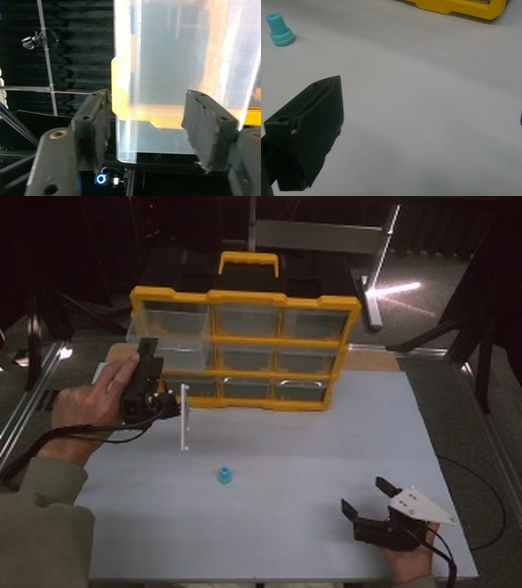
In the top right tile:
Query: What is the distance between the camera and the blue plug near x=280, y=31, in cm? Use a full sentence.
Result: The blue plug near x=280, y=31 is at a depth of 26.8 cm.
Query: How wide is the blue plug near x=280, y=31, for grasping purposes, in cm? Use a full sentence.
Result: In reality, the blue plug near x=280, y=31 is 2.5 cm wide.
